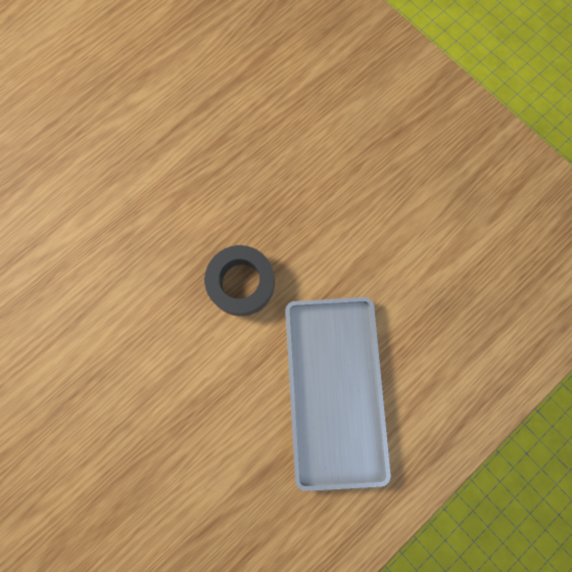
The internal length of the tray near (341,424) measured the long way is 135mm.
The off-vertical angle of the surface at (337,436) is 90°.
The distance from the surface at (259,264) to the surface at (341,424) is 139mm.
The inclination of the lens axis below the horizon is 79°.
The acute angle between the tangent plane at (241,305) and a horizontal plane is 0°.
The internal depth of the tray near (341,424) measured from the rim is 8mm.
